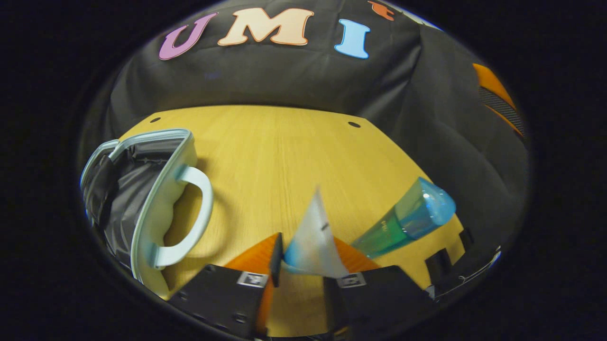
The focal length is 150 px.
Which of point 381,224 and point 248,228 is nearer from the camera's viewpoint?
point 381,224

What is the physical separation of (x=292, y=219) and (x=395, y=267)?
0.150 meters

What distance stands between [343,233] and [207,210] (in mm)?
172

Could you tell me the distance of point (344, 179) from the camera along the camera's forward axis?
0.927 feet

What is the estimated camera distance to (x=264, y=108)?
0.537m

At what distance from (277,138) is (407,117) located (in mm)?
693

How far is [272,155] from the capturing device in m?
0.302

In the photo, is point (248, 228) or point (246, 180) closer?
point (248, 228)

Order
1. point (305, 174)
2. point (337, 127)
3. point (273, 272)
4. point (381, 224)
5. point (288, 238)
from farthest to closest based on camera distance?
point (337, 127) > point (305, 174) > point (288, 238) > point (381, 224) > point (273, 272)

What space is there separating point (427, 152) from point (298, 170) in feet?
2.605

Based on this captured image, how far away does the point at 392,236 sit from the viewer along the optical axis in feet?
0.311

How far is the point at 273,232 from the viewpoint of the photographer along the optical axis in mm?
175

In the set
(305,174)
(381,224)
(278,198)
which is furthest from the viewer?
(305,174)

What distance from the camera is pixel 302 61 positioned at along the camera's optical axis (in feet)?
1.432

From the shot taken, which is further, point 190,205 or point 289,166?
point 289,166

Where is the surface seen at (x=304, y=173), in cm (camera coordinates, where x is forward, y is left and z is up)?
(27.6, -0.2, 0.1)

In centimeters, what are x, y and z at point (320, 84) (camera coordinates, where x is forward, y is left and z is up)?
(53.0, -7.1, 42.5)

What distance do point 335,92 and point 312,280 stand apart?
2.323ft

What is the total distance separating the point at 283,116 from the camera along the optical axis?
0.486 metres

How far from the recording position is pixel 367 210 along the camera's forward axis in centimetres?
23.0

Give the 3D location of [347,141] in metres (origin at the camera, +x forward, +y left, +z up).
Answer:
(0.416, -0.129, 0.104)

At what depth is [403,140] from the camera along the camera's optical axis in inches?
27.33

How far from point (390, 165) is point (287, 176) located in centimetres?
28.6
